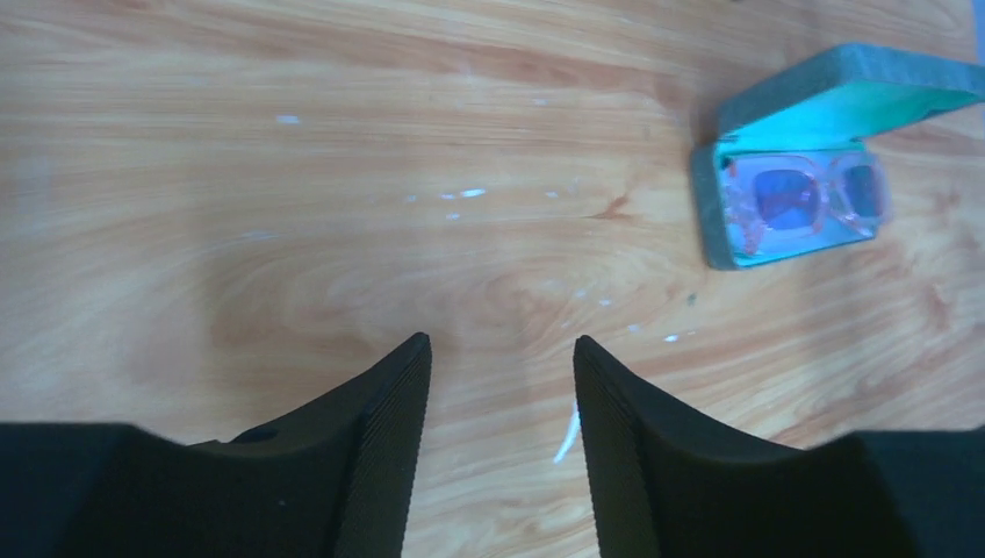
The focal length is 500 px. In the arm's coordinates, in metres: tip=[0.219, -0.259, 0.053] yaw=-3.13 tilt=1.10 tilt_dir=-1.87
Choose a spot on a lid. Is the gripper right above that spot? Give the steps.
Lid: at (863, 90)
Where the gripper would land: (438, 347)
Offset right in the picture ≈ 0.155 m
Offset up in the picture ≈ 0.111 m
Picture right, in the arm's axes = (cos(yaw), sin(yaw)) = (cos(-3.13), sin(-3.13)) = (-1.000, -0.012)
Picture up, in the arm's axes = (-sin(yaw), cos(yaw)) = (0.012, -1.000)
Move = offset right * picture right + offset up * picture up = 0.155 * (-1.000, -0.012) + 0.111 * (0.012, -1.000) = (-0.154, -0.113) m
New position = tip + move = (0.219, -0.259) + (-0.154, -0.113) = (0.065, -0.372) m
Length of the move = sqrt((-0.154)^2 + (-0.113)^2) = 0.191 m
Lined up (within 0.02 m)? 0.191 >= 0.02, so no
